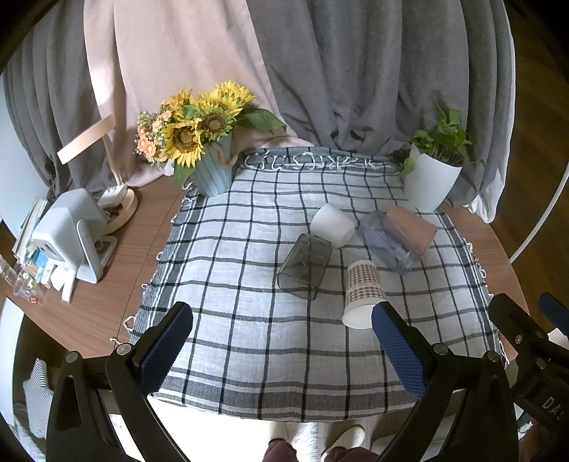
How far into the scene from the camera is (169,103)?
32.8 cm

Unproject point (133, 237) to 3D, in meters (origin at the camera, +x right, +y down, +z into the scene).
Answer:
(-0.371, -0.009, 0.458)

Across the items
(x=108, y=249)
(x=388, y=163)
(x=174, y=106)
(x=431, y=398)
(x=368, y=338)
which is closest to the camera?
(x=431, y=398)

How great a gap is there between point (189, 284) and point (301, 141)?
0.495m

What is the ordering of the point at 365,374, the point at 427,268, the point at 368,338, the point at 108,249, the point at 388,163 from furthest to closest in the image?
the point at 388,163, the point at 108,249, the point at 427,268, the point at 368,338, the point at 365,374

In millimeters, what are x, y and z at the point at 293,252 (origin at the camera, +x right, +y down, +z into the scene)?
(19, 18, 354)

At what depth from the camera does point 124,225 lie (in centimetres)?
49.0

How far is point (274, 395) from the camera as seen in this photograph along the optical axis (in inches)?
9.74

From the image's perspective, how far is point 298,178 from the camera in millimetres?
565

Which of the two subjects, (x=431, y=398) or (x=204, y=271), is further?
(x=204, y=271)

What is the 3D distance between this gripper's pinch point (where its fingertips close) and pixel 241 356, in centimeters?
21.5

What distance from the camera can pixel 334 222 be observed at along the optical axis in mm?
378

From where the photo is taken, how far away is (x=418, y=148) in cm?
38.5

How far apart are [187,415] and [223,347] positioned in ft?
0.434

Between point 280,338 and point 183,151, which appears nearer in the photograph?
point 280,338

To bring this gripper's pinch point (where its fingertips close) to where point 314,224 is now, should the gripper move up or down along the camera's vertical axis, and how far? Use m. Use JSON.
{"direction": "up", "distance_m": 0.065}

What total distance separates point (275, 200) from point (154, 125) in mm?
319

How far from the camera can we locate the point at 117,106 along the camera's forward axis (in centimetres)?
42.2

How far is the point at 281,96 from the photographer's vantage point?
513mm

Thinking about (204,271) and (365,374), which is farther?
(204,271)

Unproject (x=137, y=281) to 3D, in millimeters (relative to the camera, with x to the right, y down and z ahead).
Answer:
(-297, 83, 375)

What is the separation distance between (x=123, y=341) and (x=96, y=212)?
0.934 feet

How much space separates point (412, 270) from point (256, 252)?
0.306m

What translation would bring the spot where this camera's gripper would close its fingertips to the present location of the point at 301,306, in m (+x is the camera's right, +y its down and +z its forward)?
(0.031, 0.070, 0.208)

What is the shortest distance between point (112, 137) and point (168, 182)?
26.1cm

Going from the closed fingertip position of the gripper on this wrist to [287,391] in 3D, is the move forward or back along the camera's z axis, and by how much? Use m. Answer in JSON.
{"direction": "forward", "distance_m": 0.120}

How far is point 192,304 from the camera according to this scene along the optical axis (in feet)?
1.124
